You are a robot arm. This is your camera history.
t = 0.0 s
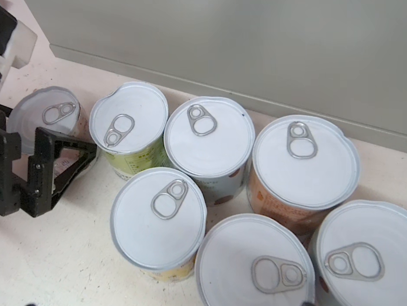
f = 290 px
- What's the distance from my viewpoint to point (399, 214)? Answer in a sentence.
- The z-distance from the camera to point (399, 214) is 211 mm.
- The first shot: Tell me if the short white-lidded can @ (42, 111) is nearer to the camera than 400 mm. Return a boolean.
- true
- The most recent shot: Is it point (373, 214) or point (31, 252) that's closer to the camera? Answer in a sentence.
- Between point (31, 252) and point (373, 214), the nearer to the camera turns out to be point (373, 214).
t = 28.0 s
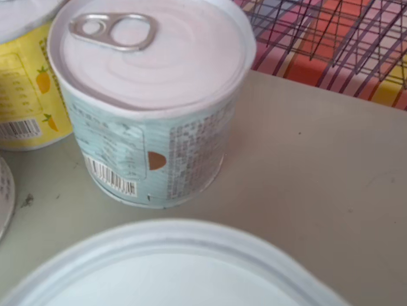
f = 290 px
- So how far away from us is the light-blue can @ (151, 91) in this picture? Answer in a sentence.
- The z-distance from the camera to the light-blue can @ (151, 91) is 94 mm.
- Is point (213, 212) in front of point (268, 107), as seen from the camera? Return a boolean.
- true
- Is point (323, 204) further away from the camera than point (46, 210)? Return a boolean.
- true
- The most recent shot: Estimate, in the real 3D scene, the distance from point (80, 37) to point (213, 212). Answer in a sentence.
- Point (80, 37) and point (213, 212) sit about 90 mm from each other.
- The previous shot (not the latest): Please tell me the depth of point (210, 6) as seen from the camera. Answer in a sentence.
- Relative to the camera, point (210, 6) sits at a depth of 241 mm.
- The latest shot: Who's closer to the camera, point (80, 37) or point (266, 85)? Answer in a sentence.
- The nearer to the camera, of point (80, 37) and point (266, 85), is point (80, 37).
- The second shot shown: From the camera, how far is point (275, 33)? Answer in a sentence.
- Measured from the camera, point (275, 33) is 380 mm away.
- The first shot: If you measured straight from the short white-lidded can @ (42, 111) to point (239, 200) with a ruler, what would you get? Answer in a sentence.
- distance from the short white-lidded can @ (42, 111) to point (239, 200) is roughly 208 mm
